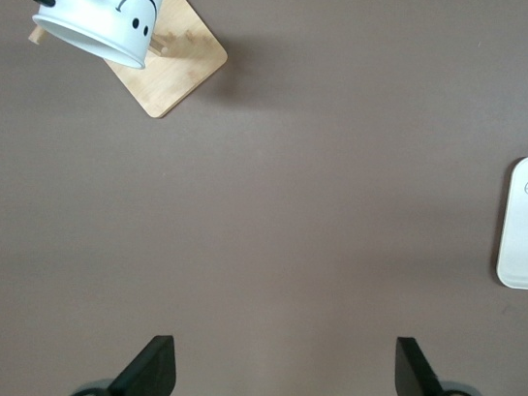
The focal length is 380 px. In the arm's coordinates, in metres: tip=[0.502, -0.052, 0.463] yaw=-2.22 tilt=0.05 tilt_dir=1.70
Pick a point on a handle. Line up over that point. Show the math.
Handle: at (50, 2)
Going straight down, the gripper lands at: (312, 218)
Error right in the picture: about -0.205 m
Error up in the picture: about 0.224 m
Picture right, in the arm's axes = (cos(yaw), sin(yaw)) = (cos(-2.22), sin(-2.22)) = (-0.605, -0.797)
Picture up, in the arm's axes = (-sin(yaw), cos(yaw)) = (0.797, -0.605)
Move = error right * picture right + error up * picture up = -0.205 * (-0.605, -0.797) + 0.224 * (0.797, -0.605) = (0.303, 0.028) m
Target = tip + move = (0.502, -0.052) + (0.303, 0.028) = (0.805, -0.024) m
Distance to move = sqrt(0.303^2 + 0.028^2) = 0.304 m
Lined up to begin with (within 0.02 m)? 0.304 >= 0.02, so no
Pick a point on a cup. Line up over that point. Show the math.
Cup: at (107, 17)
Going straight down, the gripper lands at: (312, 218)
Error right in the picture: about -0.165 m
Error up in the picture: about 0.215 m
Picture right, in the arm's axes = (cos(yaw), sin(yaw)) = (cos(-2.22), sin(-2.22)) = (-0.605, -0.797)
Picture up, in the arm's axes = (-sin(yaw), cos(yaw)) = (0.797, -0.605)
Move = error right * picture right + error up * picture up = -0.165 * (-0.605, -0.797) + 0.215 * (0.797, -0.605) = (0.271, 0.001) m
Target = tip + move = (0.502, -0.052) + (0.271, 0.001) = (0.773, -0.051) m
Distance to move = sqrt(0.271^2 + 0.001^2) = 0.271 m
Lined up to begin with (within 0.02 m)? 0.271 >= 0.02, so no
